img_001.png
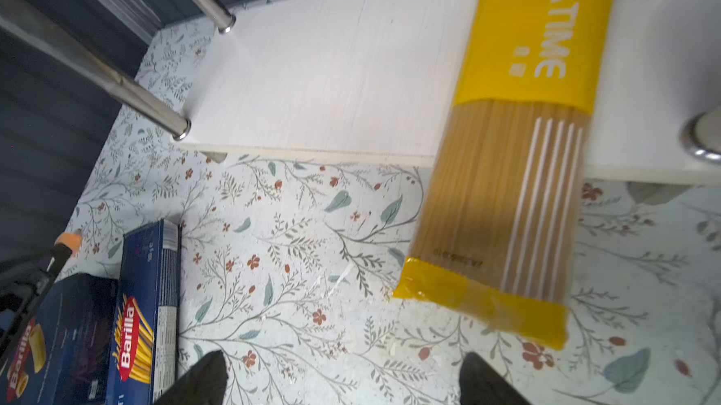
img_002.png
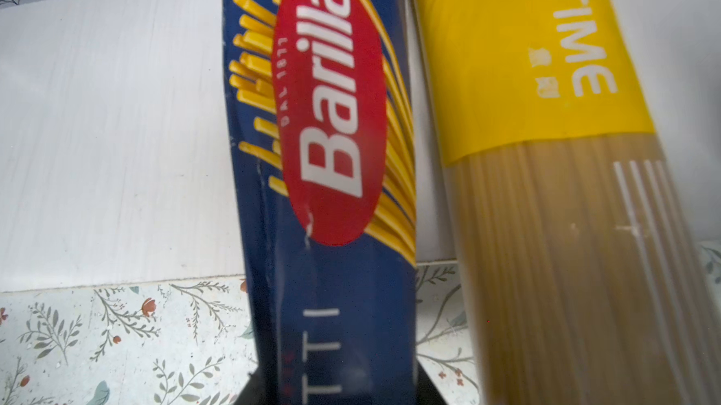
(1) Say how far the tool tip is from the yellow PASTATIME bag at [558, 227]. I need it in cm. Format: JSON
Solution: {"value_cm": 8.9}
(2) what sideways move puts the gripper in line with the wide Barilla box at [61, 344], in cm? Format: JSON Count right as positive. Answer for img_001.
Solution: {"right_cm": -30.4}
